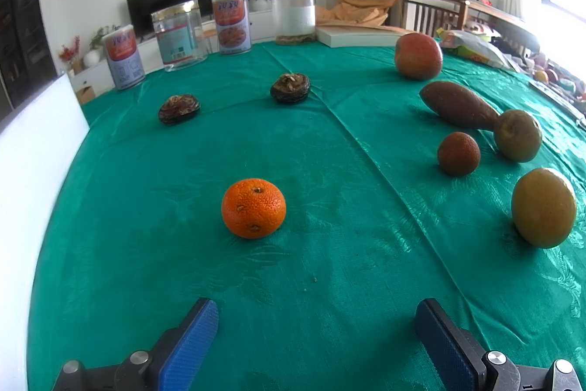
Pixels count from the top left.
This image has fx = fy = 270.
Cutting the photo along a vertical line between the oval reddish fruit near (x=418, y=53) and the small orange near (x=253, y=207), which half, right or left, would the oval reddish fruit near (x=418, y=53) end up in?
Right

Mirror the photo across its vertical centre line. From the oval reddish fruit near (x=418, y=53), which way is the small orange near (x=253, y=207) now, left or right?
Right

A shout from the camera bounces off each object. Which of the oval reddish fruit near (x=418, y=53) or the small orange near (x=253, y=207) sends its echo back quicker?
The small orange

